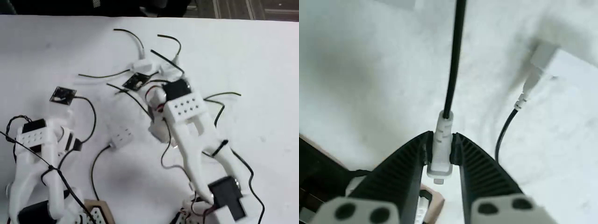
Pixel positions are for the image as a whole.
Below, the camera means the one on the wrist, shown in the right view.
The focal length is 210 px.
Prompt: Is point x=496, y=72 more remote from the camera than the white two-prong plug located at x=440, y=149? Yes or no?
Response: Yes

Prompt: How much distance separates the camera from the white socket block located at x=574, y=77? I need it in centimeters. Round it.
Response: 18 centimeters

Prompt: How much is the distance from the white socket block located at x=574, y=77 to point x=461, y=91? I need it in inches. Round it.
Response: 4 inches

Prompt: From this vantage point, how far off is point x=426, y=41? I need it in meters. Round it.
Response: 0.18 meters

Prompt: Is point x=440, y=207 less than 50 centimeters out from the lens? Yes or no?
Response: Yes

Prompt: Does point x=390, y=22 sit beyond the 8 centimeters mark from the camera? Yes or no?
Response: Yes

